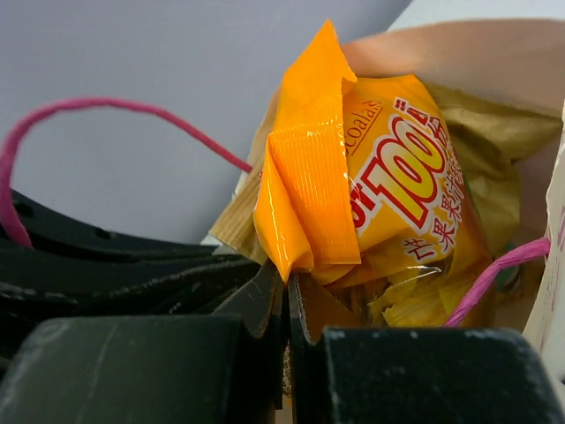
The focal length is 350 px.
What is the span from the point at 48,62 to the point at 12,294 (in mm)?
352

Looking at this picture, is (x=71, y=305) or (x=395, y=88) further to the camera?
(x=395, y=88)

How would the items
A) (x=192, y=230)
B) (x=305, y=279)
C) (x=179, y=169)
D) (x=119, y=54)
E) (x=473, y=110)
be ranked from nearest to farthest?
1. (x=305, y=279)
2. (x=473, y=110)
3. (x=119, y=54)
4. (x=179, y=169)
5. (x=192, y=230)

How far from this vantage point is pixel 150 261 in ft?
0.53

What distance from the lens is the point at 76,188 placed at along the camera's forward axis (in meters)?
0.47

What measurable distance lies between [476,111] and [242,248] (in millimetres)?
143

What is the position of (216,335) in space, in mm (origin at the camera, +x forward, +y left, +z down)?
(33, 7, 11)

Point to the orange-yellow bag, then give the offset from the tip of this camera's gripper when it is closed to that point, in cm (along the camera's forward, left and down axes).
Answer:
(371, 195), offset (-1.7, -3.2, -2.6)

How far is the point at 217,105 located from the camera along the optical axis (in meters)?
0.49

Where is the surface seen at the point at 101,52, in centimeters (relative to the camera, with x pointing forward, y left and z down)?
(37.7, 20.6, -18.1)

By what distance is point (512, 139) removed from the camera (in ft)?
0.59

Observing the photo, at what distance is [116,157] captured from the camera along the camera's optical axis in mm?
466

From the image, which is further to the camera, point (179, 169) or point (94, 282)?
point (179, 169)

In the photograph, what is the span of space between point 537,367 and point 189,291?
155mm

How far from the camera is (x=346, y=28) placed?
1.632 feet

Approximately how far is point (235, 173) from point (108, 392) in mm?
572

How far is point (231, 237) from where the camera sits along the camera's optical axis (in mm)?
151

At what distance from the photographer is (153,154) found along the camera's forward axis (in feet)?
1.61
